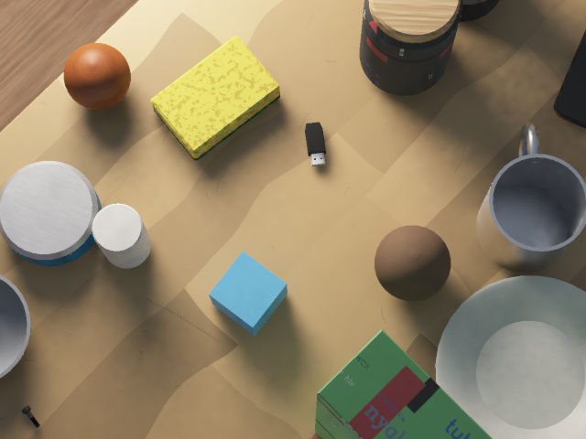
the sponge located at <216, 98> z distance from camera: 1.204 metres.
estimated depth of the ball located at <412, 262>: 1.134 metres.
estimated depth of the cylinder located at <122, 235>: 1.137 metres.
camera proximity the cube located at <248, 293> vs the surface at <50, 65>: The cube located at <248, 293>.
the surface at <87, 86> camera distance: 1.183 metres.
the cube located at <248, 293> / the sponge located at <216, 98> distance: 0.175 metres.
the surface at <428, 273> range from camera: 1.137 metres.
